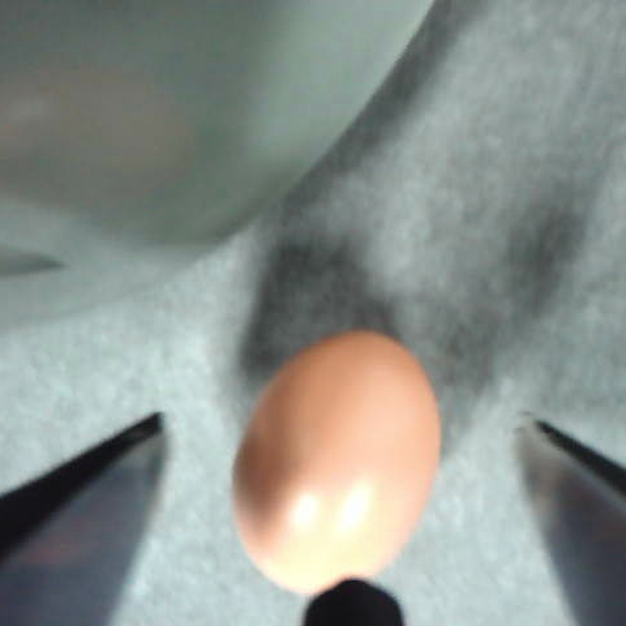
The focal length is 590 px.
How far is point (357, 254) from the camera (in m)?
0.145
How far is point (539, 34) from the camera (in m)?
0.132
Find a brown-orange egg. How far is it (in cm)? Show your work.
Location: (338, 459)
Opposite edges: (292, 590), (382, 335)
Span in pixels = √((382 − 292)² + (590 − 335)²) = 270 px
Real span ≈ 5.5 cm
Depth = focal length × real span ÷ span in pixels = 590 × 5.5 ÷ 270 = 12.0 cm
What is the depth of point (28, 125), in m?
0.044
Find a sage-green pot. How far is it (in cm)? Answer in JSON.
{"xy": [150, 118], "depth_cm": 5.2}
